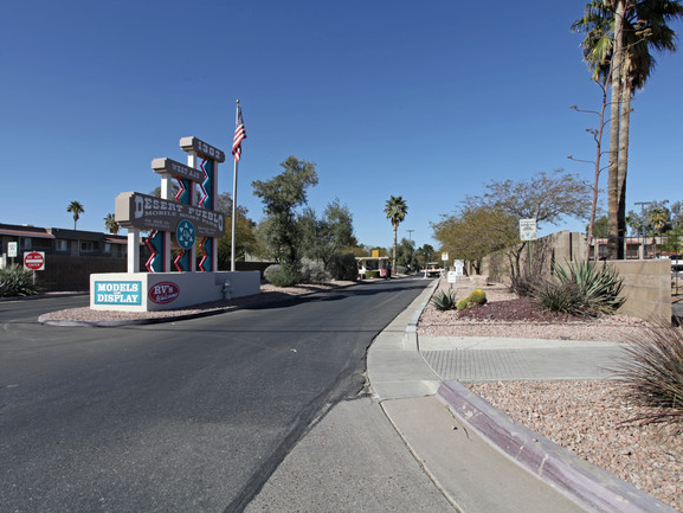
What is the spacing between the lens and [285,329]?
11.3 m

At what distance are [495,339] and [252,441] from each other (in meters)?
6.20

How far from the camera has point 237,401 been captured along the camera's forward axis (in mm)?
5465

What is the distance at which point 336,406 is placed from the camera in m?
5.35

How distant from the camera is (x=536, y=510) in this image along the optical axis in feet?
9.97

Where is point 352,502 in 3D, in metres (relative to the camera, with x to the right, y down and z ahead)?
(0.08, 1.77, 3.19)

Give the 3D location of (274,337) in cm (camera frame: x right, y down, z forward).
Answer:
(-156, 186, 1022)

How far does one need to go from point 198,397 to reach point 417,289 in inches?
982

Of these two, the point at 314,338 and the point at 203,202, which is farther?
the point at 203,202

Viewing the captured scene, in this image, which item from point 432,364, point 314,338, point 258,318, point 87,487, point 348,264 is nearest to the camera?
point 87,487

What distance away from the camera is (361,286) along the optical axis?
3605 cm

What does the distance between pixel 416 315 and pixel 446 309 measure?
5.57 feet

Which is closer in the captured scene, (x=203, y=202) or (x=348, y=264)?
(x=203, y=202)

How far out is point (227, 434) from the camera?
14.5 ft

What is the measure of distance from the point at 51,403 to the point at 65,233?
181 feet

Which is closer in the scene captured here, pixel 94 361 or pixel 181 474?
pixel 181 474

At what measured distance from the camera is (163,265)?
16388 mm

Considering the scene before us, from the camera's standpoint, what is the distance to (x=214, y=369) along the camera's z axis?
23.3ft

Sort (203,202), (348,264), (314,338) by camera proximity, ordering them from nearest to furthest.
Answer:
(314,338) → (203,202) → (348,264)

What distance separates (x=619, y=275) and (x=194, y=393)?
429 inches

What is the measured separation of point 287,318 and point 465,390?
30.3 feet

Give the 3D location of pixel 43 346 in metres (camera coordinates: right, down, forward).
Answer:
(-6.17, 1.86, 9.10)

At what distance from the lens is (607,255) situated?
50.7 ft
